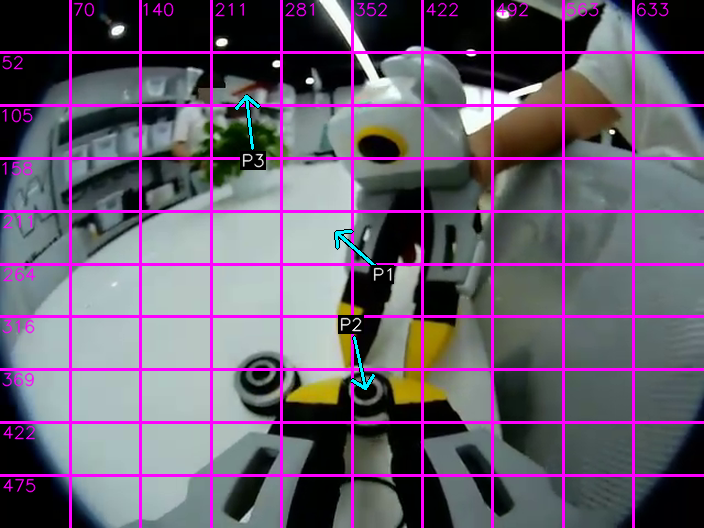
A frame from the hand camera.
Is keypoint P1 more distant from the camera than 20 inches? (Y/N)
N
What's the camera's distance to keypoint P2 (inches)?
4.7 inches
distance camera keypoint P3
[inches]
94.6 inches
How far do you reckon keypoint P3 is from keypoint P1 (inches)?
141.2 inches
